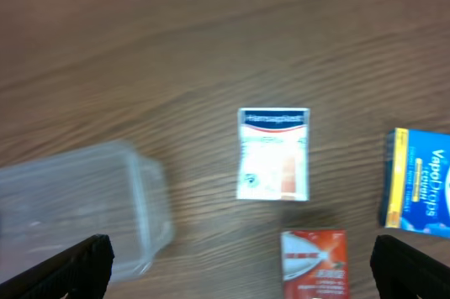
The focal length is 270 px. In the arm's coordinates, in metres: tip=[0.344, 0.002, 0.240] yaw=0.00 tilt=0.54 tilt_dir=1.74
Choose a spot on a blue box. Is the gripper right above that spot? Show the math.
Blue box: at (426, 197)
Going straight down, the gripper lands at: (257, 201)
Offset right in the picture ≈ 0.181 m
Offset up in the picture ≈ 0.007 m
Picture right, in the arm's axes = (cos(yaw), sin(yaw)) = (cos(0.00), sin(0.00)) = (1.000, 0.000)
Picture up, in the arm's axes = (-sin(yaw), cos(yaw)) = (0.000, 1.000)
Move = offset right * picture right + offset up * picture up = 0.181 * (1.000, 0.000) + 0.007 * (0.000, 1.000) = (0.181, 0.007) m
New position = tip + move = (0.344, 0.002) + (0.181, 0.007) = (0.525, 0.009) m
Length of the move = sqrt(0.181^2 + 0.007^2) = 0.181 m
Lined up (within 0.02 m)? 0.181 >= 0.02, so no
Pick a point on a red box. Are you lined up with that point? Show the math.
Red box: at (314, 247)
Going straight down, the gripper lands at: (257, 201)
Offset right in the picture ≈ 0.062 m
Offset up in the picture ≈ -0.050 m
Picture right, in the arm's axes = (cos(yaw), sin(yaw)) = (cos(0.00), sin(0.00)) = (1.000, 0.000)
Picture up, in the arm's axes = (-sin(yaw), cos(yaw)) = (0.000, 1.000)
Move = offset right * picture right + offset up * picture up = 0.062 * (1.000, 0.000) + (-0.050) * (0.000, 1.000) = (0.062, -0.050) m
New position = tip + move = (0.344, 0.002) + (0.062, -0.050) = (0.406, -0.048) m
Length of the move = sqrt(0.062^2 + (-0.050)^2) = 0.080 m
Lined up (within 0.02 m)? 0.080 >= 0.02, so no
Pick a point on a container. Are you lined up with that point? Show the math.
Container: at (76, 194)
Going straight down, the gripper lands at: (257, 201)
Offset right in the picture ≈ -0.250 m
Offset up in the picture ≈ 0.001 m
Picture right, in the arm's axes = (cos(yaw), sin(yaw)) = (cos(0.00), sin(0.00)) = (1.000, 0.000)
Picture up, in the arm's axes = (-sin(yaw), cos(yaw)) = (0.000, 1.000)
Move = offset right * picture right + offset up * picture up = -0.250 * (1.000, 0.000) + 0.001 * (0.000, 1.000) = (-0.250, 0.001) m
New position = tip + move = (0.344, 0.002) + (-0.250, 0.001) = (0.094, 0.003) m
Length of the move = sqrt((-0.250)^2 + 0.001^2) = 0.250 m
Lined up (within 0.02 m)? 0.250 >= 0.02, so no
